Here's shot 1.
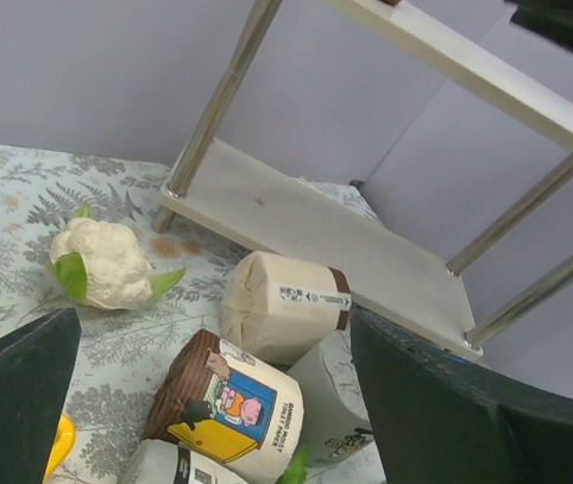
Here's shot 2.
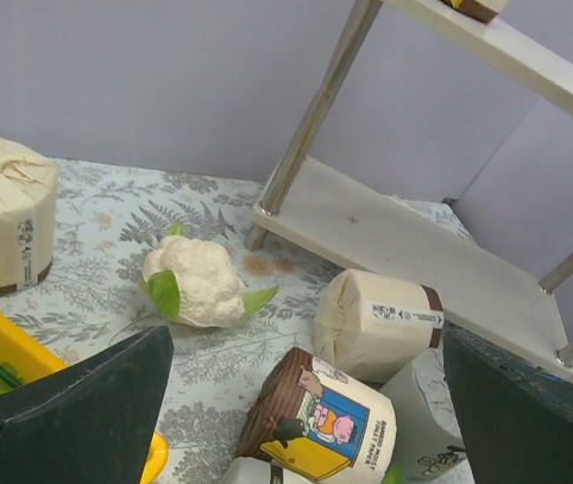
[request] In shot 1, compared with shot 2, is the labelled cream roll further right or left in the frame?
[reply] left
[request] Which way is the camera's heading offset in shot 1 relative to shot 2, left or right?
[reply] right
